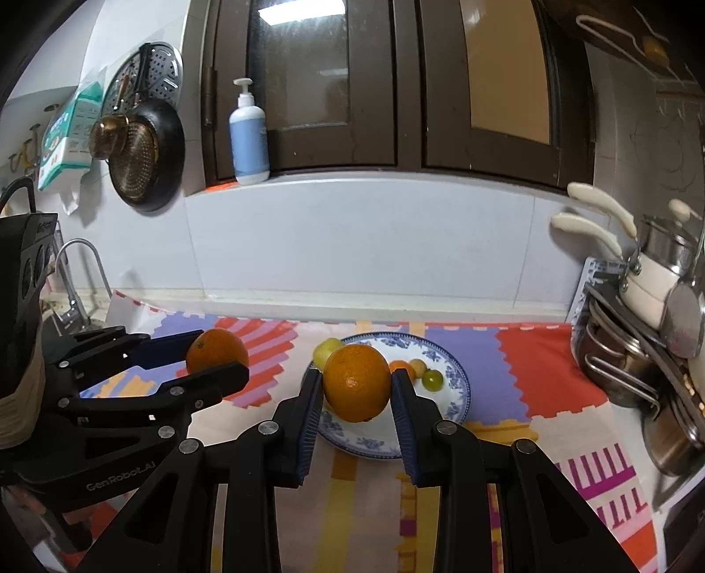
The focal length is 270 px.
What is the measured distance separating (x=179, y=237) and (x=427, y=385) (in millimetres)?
494

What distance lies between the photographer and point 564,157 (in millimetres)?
329

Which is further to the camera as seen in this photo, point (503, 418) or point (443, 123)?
point (443, 123)

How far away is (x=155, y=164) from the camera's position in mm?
315

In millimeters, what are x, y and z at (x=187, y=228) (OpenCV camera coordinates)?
(-311, -138, 416)

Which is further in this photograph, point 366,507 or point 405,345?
point 405,345

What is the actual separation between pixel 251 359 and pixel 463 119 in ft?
1.668

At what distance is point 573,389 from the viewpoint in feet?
0.967

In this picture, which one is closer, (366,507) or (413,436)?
(413,436)

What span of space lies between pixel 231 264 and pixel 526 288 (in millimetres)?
519

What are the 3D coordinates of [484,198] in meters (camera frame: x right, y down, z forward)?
(0.186, -0.152, 0.342)

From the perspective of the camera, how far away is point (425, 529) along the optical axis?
0.180 m

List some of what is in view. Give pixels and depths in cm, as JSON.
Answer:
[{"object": "blue-patterned plate", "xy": [458, 383], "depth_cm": 32.8}]

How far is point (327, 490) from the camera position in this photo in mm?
222

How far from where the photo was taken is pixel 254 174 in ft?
1.224

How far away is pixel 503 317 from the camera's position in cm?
41.9

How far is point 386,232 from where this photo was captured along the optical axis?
0.390 m

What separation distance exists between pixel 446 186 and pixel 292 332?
33.4 centimetres
